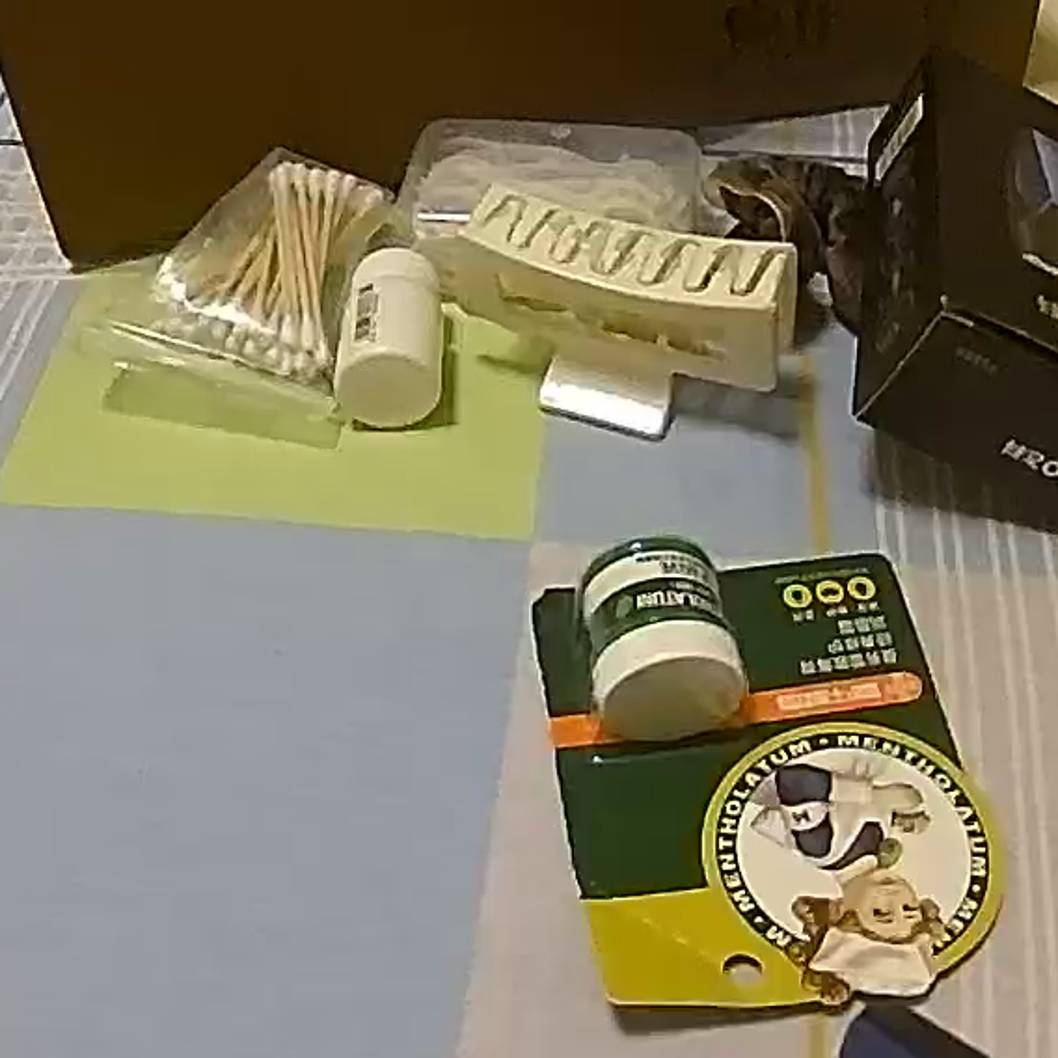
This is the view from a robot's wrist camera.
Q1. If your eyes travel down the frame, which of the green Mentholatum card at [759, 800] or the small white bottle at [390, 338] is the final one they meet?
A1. the green Mentholatum card

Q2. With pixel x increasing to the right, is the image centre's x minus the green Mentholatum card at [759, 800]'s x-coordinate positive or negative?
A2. negative

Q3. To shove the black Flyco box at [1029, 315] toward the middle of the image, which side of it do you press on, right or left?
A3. right

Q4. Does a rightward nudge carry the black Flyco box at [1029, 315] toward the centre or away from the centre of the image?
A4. away from the centre

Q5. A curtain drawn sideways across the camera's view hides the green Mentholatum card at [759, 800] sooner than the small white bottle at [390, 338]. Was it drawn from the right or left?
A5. right

